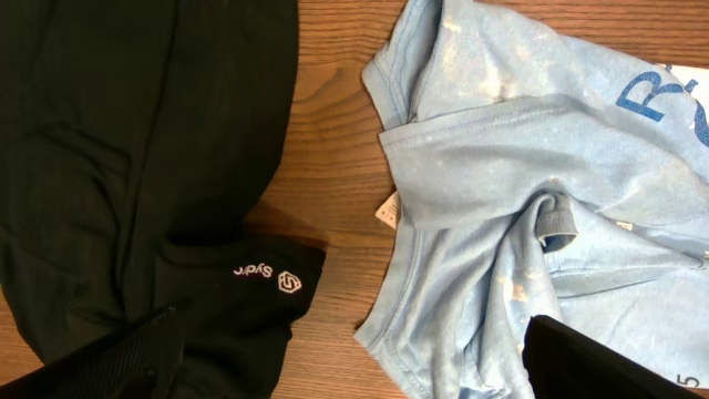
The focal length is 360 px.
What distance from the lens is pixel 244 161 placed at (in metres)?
0.27

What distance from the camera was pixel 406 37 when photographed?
24.6 cm

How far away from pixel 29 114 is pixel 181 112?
12.2cm

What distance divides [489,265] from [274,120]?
0.19 metres

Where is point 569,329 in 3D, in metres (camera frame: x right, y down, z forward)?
(0.049, 0.029, 0.081)

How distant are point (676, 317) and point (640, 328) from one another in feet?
0.09

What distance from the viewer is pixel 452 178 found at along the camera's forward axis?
0.24 m

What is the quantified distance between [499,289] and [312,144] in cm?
17.0

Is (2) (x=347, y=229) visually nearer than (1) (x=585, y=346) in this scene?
No

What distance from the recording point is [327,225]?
28.2 centimetres

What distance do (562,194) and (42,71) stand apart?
1.237 feet

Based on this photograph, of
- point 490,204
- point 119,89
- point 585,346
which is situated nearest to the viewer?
point 585,346

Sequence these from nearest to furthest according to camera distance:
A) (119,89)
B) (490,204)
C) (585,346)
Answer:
(585,346), (490,204), (119,89)

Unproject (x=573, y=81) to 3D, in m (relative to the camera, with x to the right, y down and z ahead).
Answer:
(0.141, -0.077, 0.232)

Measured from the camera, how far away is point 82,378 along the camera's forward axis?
6.2cm

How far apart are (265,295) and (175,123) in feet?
0.48

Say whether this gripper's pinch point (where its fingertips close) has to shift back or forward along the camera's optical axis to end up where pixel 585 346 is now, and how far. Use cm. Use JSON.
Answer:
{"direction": "back", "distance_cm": 2.2}

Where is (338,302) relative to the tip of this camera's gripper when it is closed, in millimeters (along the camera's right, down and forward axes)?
(-13, 49, 199)

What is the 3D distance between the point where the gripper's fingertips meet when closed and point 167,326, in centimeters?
4.6

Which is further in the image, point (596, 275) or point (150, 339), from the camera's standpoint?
point (596, 275)

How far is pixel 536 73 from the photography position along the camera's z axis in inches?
9.18

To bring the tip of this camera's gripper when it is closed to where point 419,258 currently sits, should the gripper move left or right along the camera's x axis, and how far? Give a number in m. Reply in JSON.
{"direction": "right", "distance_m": 0.050}

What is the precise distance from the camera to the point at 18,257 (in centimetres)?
29.0

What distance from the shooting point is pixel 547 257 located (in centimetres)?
26.1

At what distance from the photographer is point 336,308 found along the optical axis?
0.970 feet

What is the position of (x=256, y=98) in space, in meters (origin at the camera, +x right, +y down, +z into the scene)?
(-0.072, -0.073, 0.259)

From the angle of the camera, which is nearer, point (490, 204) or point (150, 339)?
point (150, 339)
